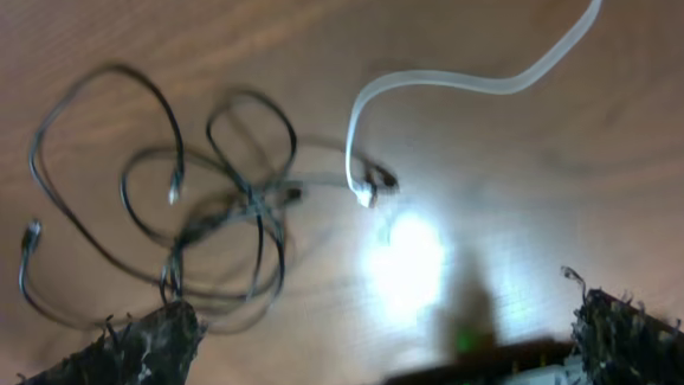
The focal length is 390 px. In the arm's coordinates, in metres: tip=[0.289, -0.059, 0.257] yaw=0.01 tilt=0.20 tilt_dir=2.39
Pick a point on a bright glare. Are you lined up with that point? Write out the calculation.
Bright glare: pixel (408, 260)
Spot straight below the gripper: (420, 147)
Error right in the picture ≈ -0.007 m
Error up in the picture ≈ -0.116 m
Picture right, in the arm's axes = (cos(yaw), sin(yaw)) = (cos(0.01), sin(0.01)) = (1.000, 0.010)
Picture up, in the arm's axes = (-sin(yaw), cos(yaw)) = (-0.010, 1.000)
Move = error right × picture right + error up × picture up = -0.007 × (1.000, 0.010) + (-0.116) × (-0.010, 1.000) = (-0.006, -0.116) m
Target = tip + move = (0.289, -0.059) + (-0.006, -0.116) = (0.283, -0.175) m
Distance to move = √((-0.006)² + (-0.116)²) = 0.116 m
Lined up (within 0.02 m)? 0.116 ≥ 0.02, so no
